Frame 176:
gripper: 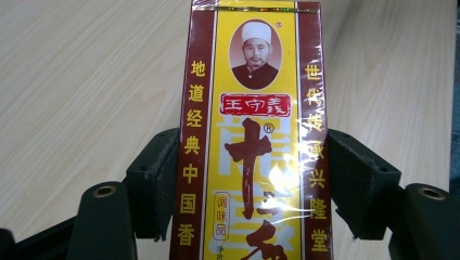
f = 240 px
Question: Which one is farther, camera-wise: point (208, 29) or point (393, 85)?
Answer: point (393, 85)

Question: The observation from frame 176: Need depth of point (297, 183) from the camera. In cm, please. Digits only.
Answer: 7.8

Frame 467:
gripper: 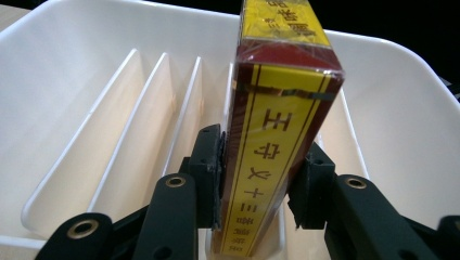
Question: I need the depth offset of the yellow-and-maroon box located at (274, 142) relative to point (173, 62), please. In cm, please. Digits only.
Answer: -11.0

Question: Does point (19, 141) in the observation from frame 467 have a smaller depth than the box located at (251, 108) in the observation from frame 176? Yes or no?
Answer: no

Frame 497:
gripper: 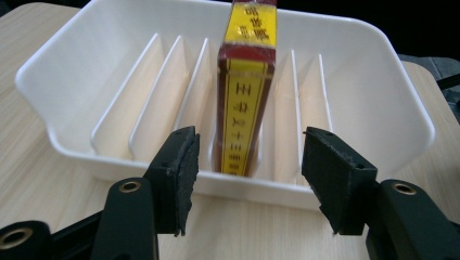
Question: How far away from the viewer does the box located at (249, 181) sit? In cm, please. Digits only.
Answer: 14.7

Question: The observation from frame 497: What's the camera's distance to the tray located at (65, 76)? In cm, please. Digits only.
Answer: 16.3

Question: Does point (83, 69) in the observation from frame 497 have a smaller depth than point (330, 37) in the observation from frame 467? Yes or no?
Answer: no

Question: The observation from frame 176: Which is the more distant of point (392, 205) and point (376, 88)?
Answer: point (376, 88)

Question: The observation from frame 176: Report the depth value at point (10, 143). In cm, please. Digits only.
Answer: 20.4

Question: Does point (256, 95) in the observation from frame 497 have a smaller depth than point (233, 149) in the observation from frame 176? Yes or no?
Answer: no

